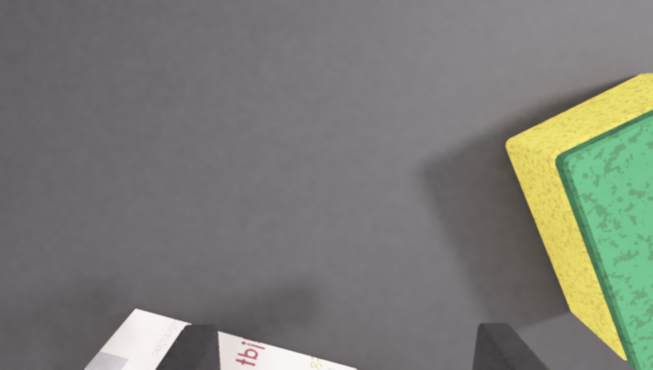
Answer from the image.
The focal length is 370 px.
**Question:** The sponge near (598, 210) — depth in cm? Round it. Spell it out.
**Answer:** Eleven centimetres

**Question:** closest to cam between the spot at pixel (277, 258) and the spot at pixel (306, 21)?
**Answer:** The spot at pixel (306, 21)

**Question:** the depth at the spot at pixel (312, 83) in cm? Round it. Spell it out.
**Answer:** Fourteen centimetres

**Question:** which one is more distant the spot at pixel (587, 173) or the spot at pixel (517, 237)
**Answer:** The spot at pixel (517, 237)

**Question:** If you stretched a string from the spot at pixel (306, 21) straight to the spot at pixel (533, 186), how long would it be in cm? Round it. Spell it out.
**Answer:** Ten centimetres

